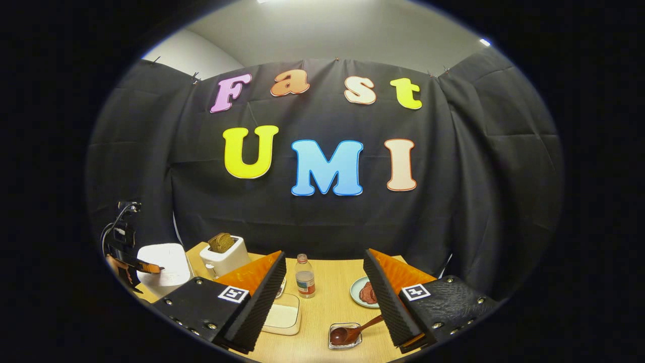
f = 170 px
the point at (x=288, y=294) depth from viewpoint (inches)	17.4
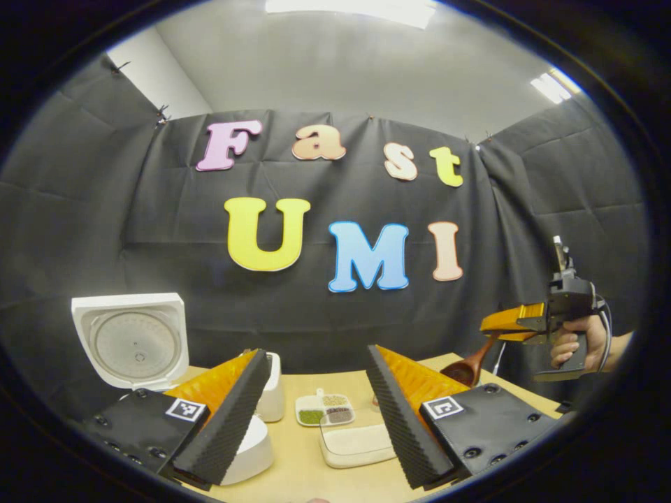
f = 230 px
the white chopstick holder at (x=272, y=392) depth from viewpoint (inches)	18.1
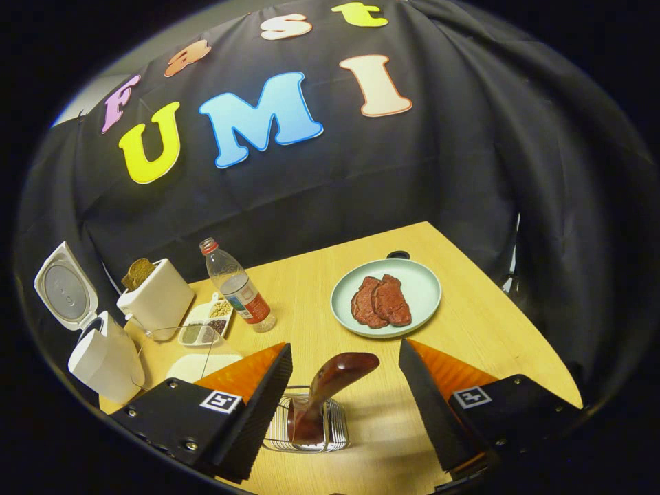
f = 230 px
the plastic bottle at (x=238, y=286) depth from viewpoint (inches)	13.7
